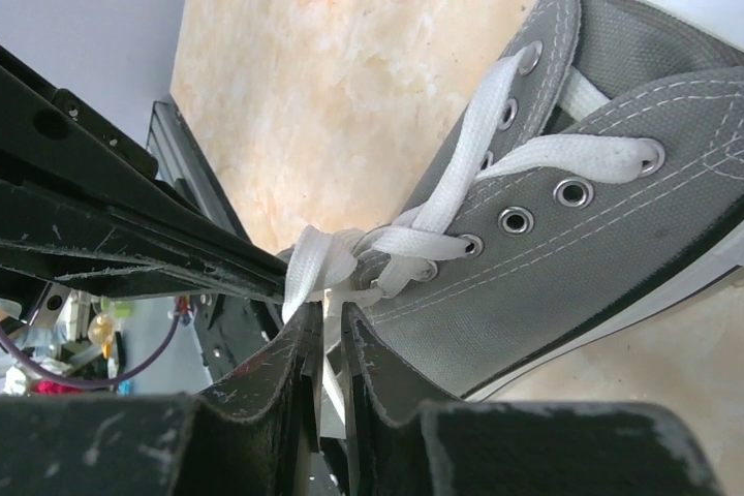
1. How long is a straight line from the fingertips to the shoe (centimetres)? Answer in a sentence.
Measured from the fingertips, the shoe is 8.3 cm away.
